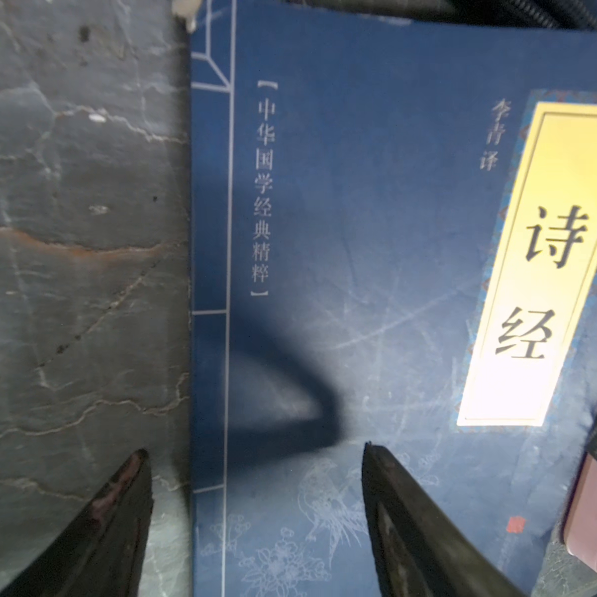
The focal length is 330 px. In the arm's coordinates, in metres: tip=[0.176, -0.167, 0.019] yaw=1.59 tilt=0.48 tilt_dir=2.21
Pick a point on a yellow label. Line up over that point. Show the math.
Yellow label: at (544, 279)
Going straight down, the gripper lands at: (252, 472)
Error right in the image ≈ 0.078 m
Error up in the image ≈ 0.052 m
Image right, in the arm's axes = (cos(yaw), sin(yaw)) = (cos(1.59), sin(1.59)) = (-0.019, 1.000)
Image up, in the arm's axes = (-sin(yaw), cos(yaw)) = (-1.000, -0.019)
Move = error right × image right + error up × image up = 0.078 × (-0.019, 1.000) + 0.052 × (-1.000, -0.019) = (-0.053, 0.077) m
Target = tip + move = (0.176, -0.167) + (-0.053, 0.077) = (0.123, -0.090) m
Length of the move = √((-0.053)² + 0.077²) = 0.093 m
Lined up already (within 0.02 m)? 0.093 ≥ 0.02, so no
